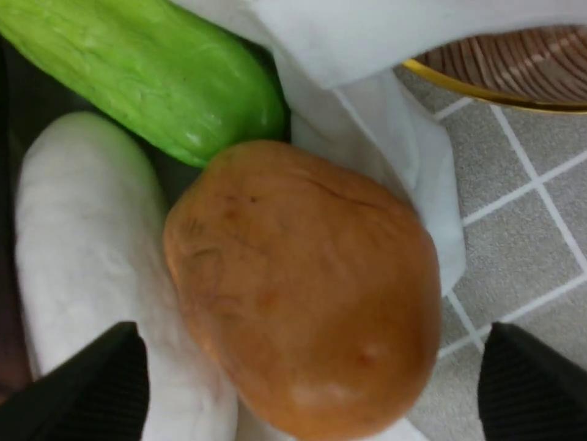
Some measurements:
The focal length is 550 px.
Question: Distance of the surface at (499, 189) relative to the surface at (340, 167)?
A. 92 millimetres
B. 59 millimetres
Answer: A. 92 millimetres

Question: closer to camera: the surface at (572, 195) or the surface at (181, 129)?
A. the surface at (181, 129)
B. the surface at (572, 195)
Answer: A. the surface at (181, 129)

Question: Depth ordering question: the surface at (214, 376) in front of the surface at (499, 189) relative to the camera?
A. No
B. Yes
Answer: B. Yes

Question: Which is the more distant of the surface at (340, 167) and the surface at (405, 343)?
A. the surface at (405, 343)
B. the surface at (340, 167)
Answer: B. the surface at (340, 167)

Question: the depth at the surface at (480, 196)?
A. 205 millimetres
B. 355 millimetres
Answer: A. 205 millimetres

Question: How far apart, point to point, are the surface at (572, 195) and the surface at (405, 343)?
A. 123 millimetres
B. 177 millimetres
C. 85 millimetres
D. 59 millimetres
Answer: A. 123 millimetres

